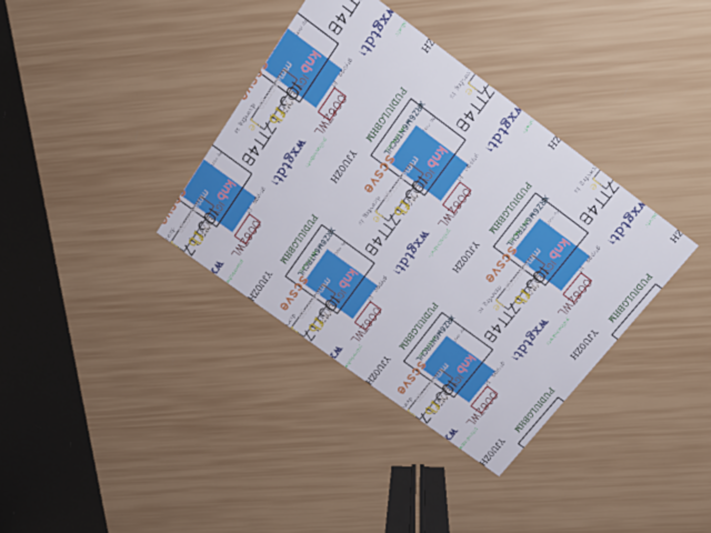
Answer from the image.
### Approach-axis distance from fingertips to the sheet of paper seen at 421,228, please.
Around 27.3 centimetres

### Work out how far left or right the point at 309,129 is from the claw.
Left by 7.3 centimetres

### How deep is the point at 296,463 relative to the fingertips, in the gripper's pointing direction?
Around 27.7 centimetres

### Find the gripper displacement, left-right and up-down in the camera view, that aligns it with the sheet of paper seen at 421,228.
Right by 0.1 centimetres, then up by 2.7 centimetres

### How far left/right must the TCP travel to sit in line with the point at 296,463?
Left by 9.0 centimetres

